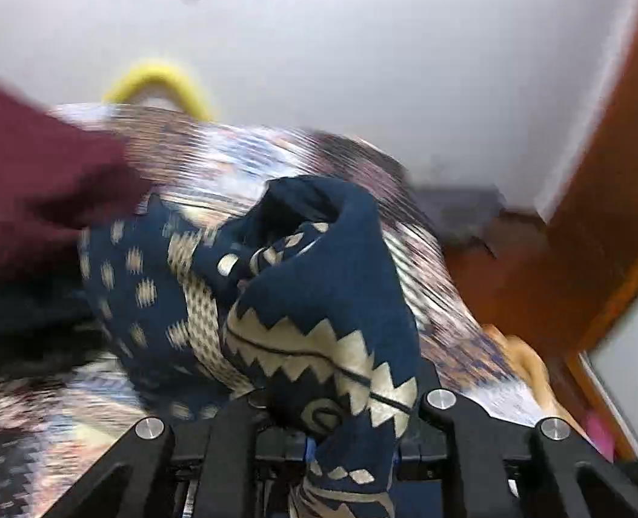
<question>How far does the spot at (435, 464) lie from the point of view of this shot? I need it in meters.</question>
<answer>0.071</answer>
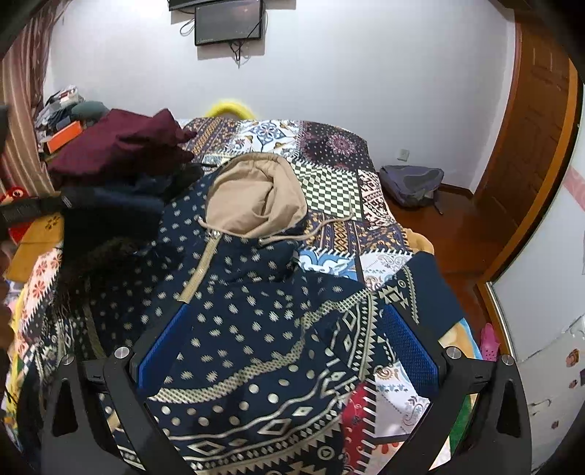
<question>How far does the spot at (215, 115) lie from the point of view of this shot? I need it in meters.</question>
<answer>1.239</answer>
